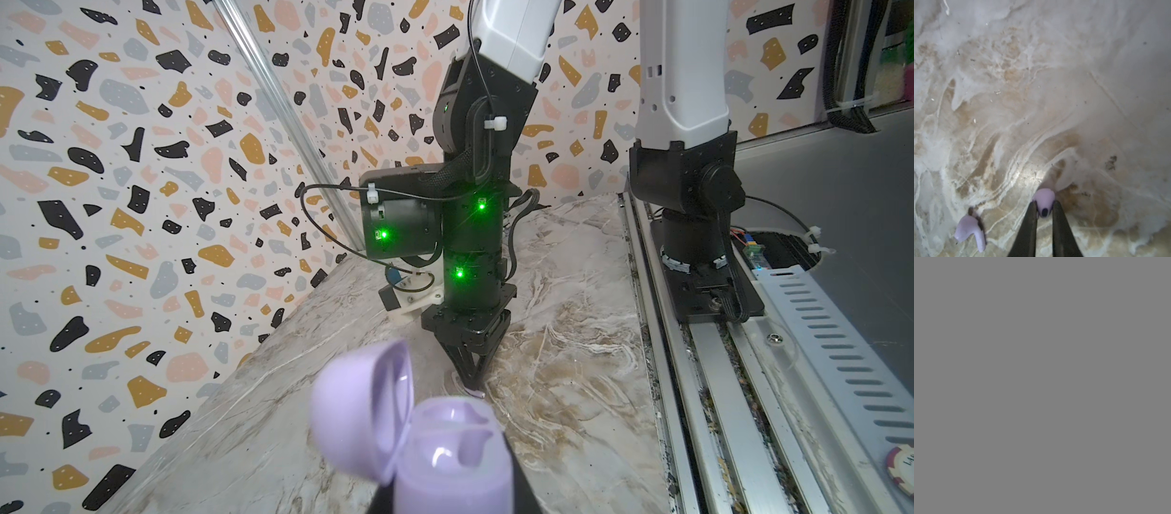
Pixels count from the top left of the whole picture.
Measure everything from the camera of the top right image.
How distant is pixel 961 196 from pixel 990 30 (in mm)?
123

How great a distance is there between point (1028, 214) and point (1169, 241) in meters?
0.08

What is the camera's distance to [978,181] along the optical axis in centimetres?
11.6

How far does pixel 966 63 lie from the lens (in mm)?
100

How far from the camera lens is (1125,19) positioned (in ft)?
0.23

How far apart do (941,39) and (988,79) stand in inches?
1.76

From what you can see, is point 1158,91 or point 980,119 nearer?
point 1158,91

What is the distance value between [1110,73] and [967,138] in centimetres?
10.6

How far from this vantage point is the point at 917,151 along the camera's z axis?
0.427 ft

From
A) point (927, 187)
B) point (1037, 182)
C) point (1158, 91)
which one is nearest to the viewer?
point (1158, 91)

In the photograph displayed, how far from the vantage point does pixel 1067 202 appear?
97 millimetres

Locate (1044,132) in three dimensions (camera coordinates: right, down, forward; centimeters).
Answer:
(0.1, 0.2, 9.3)

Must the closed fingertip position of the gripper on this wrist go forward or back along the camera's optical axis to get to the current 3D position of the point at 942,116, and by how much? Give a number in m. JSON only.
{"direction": "forward", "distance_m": 0.020}

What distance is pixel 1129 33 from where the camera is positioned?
0.231ft

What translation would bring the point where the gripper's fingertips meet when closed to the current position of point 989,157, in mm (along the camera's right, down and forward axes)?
(-41, -29, 14)

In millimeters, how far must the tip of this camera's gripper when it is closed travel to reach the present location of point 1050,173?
22

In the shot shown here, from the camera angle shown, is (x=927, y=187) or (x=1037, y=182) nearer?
(x=1037, y=182)

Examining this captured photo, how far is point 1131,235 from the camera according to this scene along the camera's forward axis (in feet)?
0.29

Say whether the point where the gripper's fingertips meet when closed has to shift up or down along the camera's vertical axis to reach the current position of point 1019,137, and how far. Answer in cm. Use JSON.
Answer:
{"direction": "up", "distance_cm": 4.4}

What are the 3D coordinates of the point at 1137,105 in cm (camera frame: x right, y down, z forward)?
(5.1, -1.1, 7.5)

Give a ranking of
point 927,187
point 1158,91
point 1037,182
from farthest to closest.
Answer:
point 927,187, point 1037,182, point 1158,91

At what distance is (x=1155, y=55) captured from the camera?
69 mm

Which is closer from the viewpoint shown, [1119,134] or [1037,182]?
[1119,134]

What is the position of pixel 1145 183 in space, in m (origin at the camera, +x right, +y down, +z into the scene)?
(0.059, 0.030, 0.081)

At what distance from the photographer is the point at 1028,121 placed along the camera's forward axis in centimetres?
9.5

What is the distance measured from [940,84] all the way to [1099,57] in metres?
0.11

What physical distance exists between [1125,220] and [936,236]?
0.17m
